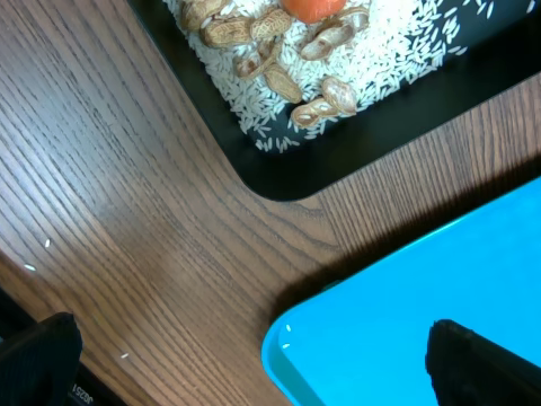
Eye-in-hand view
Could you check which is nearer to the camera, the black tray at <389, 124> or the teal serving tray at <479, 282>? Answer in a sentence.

From the camera's viewpoint, the closer of the black tray at <389, 124> and the teal serving tray at <479, 282> is the black tray.

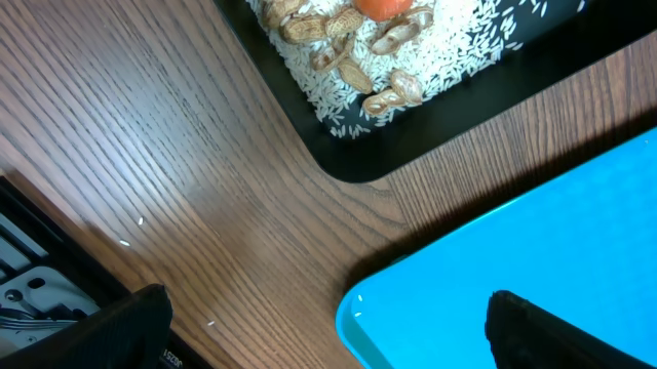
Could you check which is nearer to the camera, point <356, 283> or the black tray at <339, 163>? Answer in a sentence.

From the camera's viewpoint, the closer of point <356, 283> and the black tray at <339, 163> is the black tray at <339, 163>.

